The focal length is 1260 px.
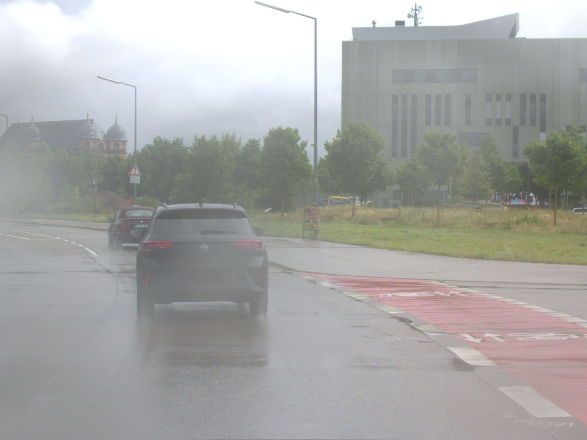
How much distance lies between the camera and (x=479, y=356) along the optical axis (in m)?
12.6

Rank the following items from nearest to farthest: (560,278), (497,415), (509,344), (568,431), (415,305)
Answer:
(568,431)
(497,415)
(509,344)
(415,305)
(560,278)

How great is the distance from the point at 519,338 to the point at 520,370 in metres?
2.58

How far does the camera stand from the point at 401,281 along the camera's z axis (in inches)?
984

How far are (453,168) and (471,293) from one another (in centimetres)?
4954

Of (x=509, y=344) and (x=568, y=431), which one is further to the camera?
(x=509, y=344)

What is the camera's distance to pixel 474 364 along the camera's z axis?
11972 mm

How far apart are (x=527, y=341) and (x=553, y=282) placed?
10161 millimetres

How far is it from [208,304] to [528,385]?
249 inches

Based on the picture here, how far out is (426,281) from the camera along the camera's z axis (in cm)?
2489

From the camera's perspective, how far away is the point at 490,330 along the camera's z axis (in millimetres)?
15266

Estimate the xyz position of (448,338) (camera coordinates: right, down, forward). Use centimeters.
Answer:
(178, 135, 1444)

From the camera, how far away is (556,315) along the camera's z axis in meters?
16.8

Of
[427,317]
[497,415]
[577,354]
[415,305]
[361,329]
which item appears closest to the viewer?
[497,415]

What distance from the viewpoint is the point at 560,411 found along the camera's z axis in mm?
9143

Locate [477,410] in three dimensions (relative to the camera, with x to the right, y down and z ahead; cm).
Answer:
(135, 139, 924)

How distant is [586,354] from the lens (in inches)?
495

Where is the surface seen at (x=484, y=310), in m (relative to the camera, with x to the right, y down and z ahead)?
(2.72, 1.27, 17.87)

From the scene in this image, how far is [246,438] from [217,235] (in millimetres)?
7826

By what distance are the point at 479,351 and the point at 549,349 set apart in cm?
74

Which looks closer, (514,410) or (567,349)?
(514,410)

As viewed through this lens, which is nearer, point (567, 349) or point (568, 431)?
point (568, 431)

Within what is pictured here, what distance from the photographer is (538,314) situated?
17055 millimetres
